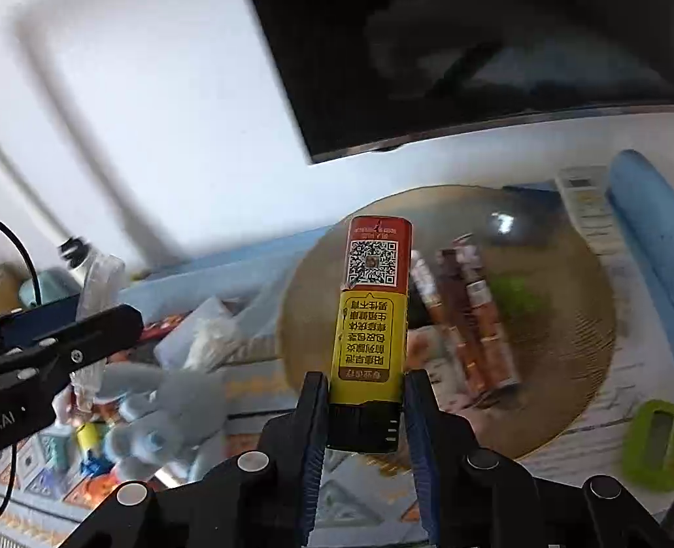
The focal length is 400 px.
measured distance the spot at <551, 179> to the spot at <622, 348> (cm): 24.3
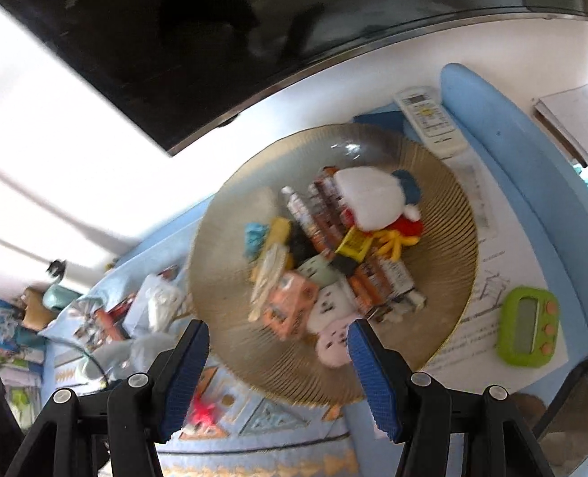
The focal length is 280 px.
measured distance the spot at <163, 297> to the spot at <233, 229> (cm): 14.2
